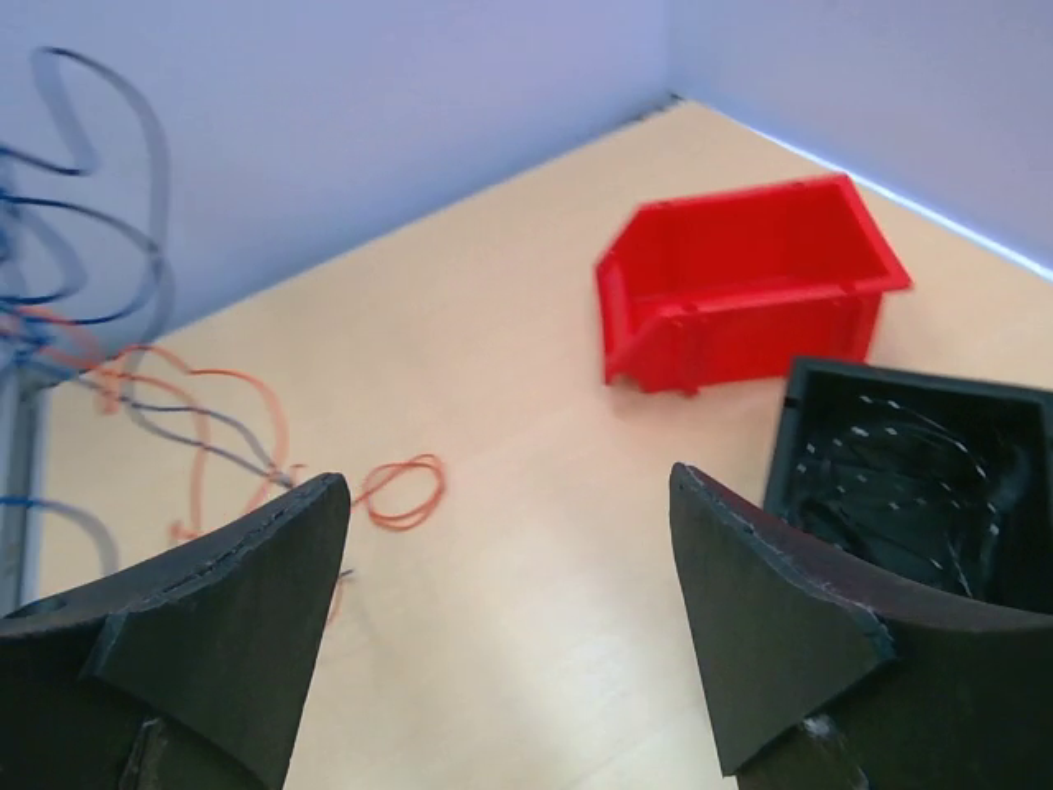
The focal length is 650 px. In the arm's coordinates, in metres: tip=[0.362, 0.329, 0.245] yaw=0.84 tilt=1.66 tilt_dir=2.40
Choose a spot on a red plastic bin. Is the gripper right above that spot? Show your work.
Red plastic bin: at (708, 283)
Where the gripper would land: (595, 769)
Offset right in the picture ≈ 0.113 m
Offset up in the picture ≈ 0.317 m
Picture right, in the arm's axes = (cos(yaw), sin(yaw)) = (cos(0.84), sin(0.84)) = (0.667, 0.745)
Picture up, in the arm's axes = (-sin(yaw), cos(yaw)) = (-0.745, 0.667)
Move = offset right × picture right + offset up × picture up = 0.113 × (0.667, 0.745) + 0.317 × (-0.745, 0.667) = (-0.161, 0.296) m
Goal = tip + move = (0.362, 0.329) + (-0.161, 0.296) = (0.201, 0.625) m
Distance to move = √((-0.161)² + 0.296²) = 0.337 m
Lined up (within 0.02 m)? 0.337 ≥ 0.02, so no
